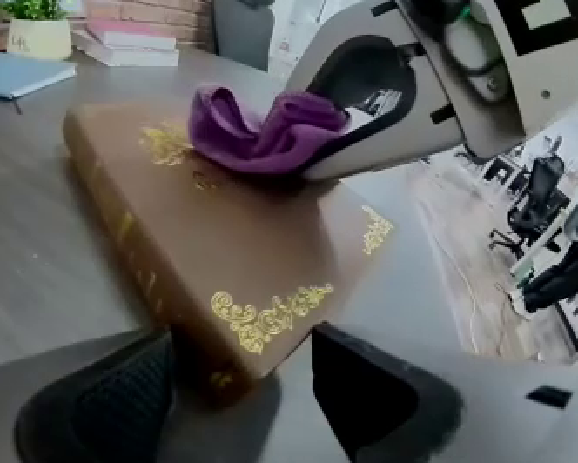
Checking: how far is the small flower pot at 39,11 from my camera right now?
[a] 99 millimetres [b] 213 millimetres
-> b
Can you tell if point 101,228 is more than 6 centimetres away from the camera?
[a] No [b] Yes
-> b
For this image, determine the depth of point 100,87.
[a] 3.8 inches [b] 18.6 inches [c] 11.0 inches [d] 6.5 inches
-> c
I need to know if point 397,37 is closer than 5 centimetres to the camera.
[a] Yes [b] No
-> b
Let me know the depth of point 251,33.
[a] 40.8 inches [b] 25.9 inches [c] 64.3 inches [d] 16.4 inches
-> a
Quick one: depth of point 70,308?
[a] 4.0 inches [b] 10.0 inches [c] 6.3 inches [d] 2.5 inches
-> a
